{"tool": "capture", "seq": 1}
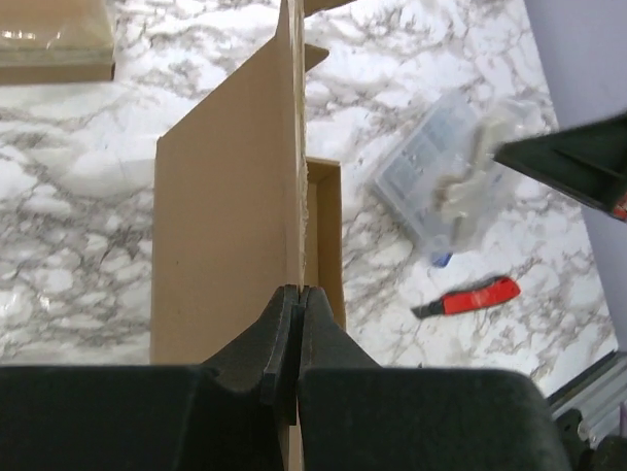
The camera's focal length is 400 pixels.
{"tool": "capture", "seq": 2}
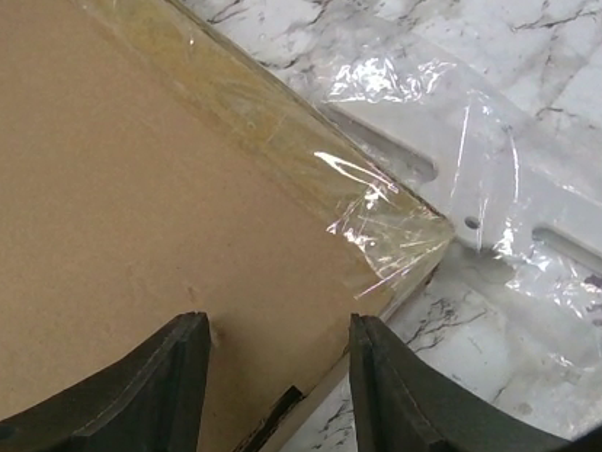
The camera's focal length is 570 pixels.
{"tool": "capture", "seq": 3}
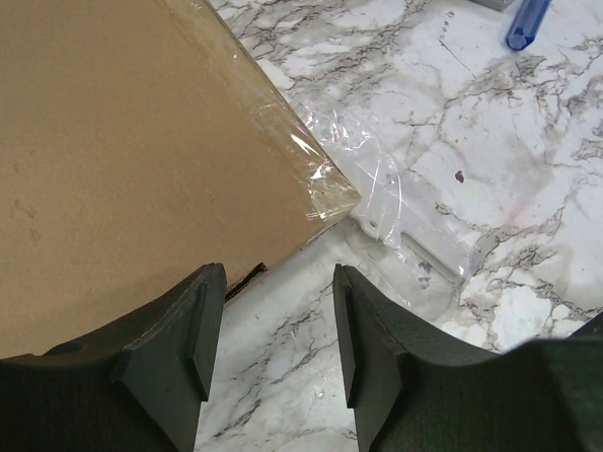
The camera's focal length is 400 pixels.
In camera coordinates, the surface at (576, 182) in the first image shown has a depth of 28.5 cm.
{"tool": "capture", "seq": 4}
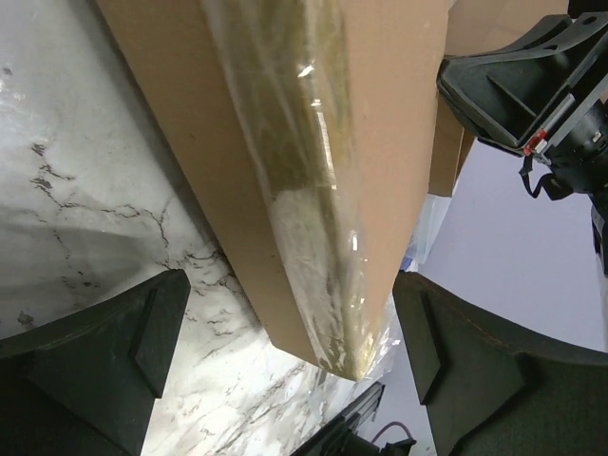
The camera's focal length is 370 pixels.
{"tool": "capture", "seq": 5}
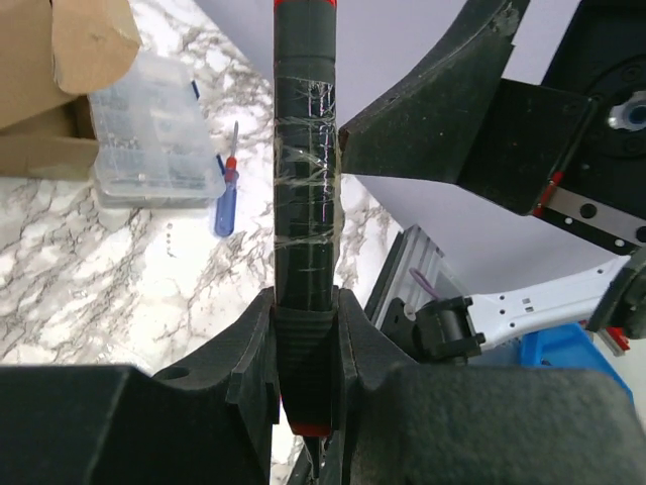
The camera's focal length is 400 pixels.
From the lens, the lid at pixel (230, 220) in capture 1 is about 21.1 cm away.
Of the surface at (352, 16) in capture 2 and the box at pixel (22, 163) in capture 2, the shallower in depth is the box at pixel (22, 163) in capture 2.
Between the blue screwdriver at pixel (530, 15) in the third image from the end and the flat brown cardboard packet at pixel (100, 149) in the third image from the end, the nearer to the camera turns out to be the flat brown cardboard packet.
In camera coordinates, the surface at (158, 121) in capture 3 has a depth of 18.4 cm.
